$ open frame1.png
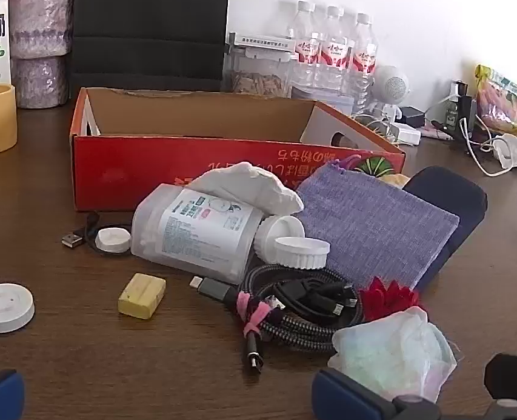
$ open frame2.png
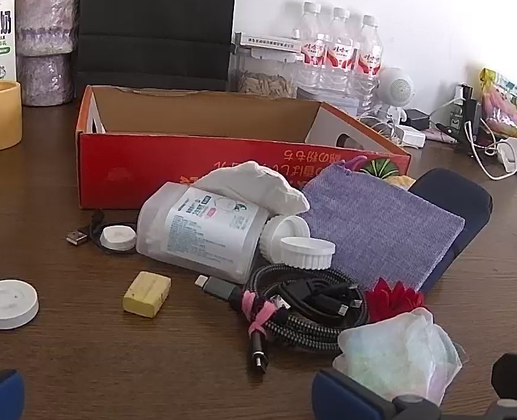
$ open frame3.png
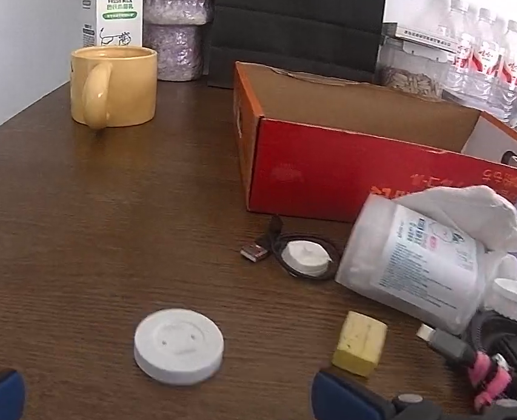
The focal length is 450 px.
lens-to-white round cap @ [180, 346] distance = 19 centimetres
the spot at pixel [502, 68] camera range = 72 centimetres
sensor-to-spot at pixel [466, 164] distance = 32 centimetres
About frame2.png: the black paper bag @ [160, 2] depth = 68 centimetres
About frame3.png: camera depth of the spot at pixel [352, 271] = 25 centimetres
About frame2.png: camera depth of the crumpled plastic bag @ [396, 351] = 20 centimetres
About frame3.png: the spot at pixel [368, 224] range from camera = 24 centimetres
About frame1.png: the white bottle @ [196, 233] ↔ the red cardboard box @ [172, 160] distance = 10 centimetres
